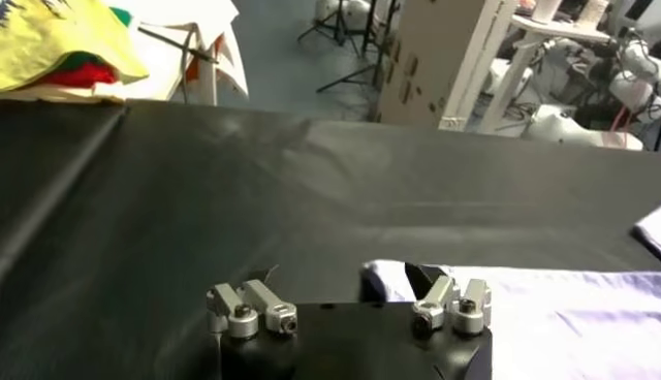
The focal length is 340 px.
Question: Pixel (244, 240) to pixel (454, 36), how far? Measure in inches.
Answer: 46.3

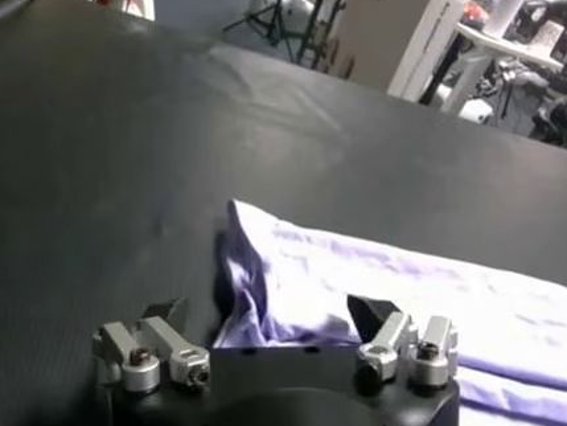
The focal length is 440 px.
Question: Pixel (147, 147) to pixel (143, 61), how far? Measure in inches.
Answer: 6.2

